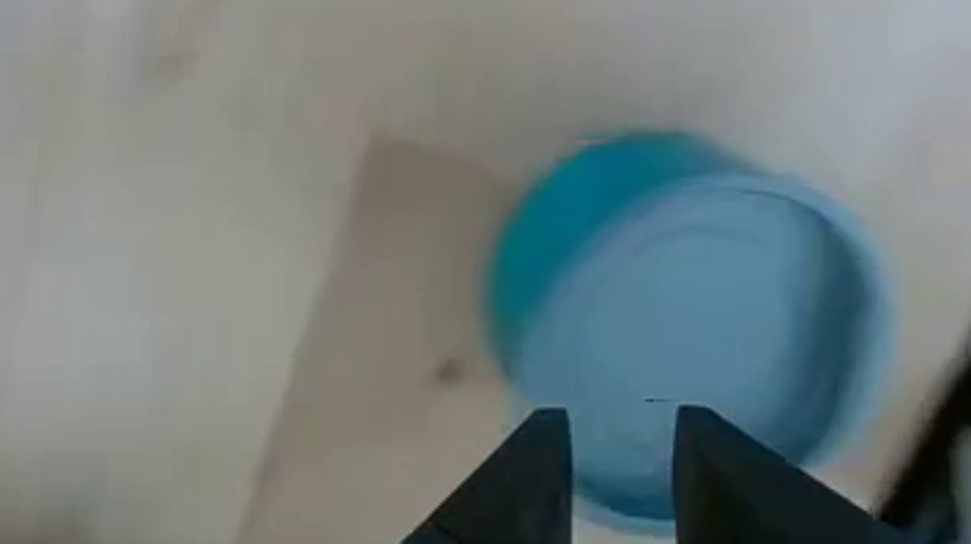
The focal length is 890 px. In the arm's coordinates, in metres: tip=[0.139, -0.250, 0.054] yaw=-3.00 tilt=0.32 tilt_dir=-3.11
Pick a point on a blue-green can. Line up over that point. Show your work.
Blue-green can: pixel (687, 323)
Where the gripper would land: (522, 329)
Gap right in the image ≈ 0.028 m
Gap up in the image ≈ -0.001 m
Image right, in the arm's axes = (cos(yaw), sin(yaw)) = (cos(-3.00), sin(-3.00)) = (-0.990, -0.141)
Image up, in the arm's axes = (-sin(yaw), cos(yaw)) = (0.141, -0.990)
Move = gap right × image right + gap up × image up = 0.028 × (-0.990, -0.141) + (-0.001) × (0.141, -0.990) = (-0.028, -0.003) m
Target = tip + move = (0.139, -0.250) + (-0.028, -0.003) = (0.111, -0.253) m
Length of the move = √((-0.028)² + (-0.003)²) = 0.028 m
Lined up already (within 0.02 m)? 0.028 ≥ 0.02, so no
